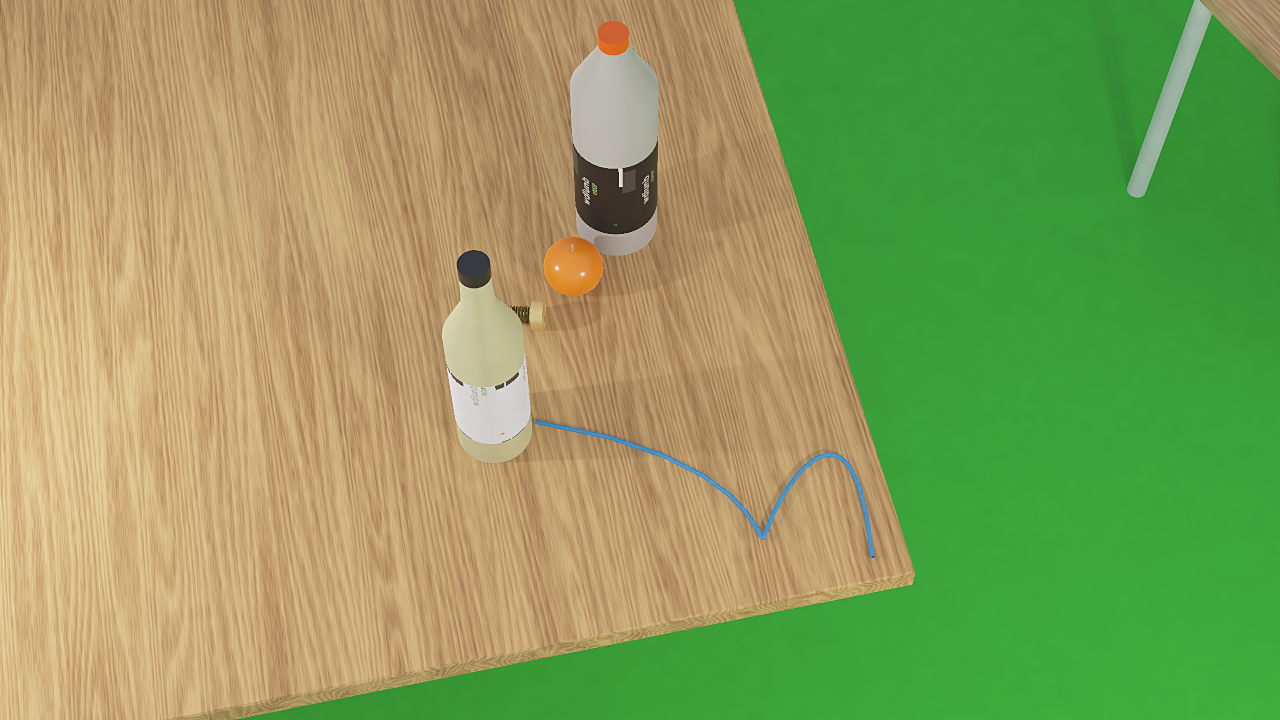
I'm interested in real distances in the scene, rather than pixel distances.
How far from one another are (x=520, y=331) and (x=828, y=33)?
1429mm

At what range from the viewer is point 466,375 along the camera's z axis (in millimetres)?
1810

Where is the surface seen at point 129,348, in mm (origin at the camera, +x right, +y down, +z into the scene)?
(-535, -12, 2022)

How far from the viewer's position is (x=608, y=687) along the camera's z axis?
2502 millimetres

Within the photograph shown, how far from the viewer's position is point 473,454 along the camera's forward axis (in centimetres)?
194.8

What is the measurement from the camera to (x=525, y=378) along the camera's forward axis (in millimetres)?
1867

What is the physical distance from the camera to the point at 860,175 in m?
2.94

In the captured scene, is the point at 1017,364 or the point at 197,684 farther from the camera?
the point at 1017,364

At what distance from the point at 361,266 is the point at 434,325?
11.2cm

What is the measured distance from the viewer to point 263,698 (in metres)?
1.82

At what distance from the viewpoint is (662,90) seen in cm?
220.3

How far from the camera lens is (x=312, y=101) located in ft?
7.20

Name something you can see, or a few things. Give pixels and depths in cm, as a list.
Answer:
- bottle [486,367]: 179.3 cm

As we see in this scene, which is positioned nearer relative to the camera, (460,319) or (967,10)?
(460,319)

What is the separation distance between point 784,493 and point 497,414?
0.30 metres

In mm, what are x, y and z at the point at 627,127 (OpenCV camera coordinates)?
(-12, -229, 1898)

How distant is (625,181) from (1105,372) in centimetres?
105.3
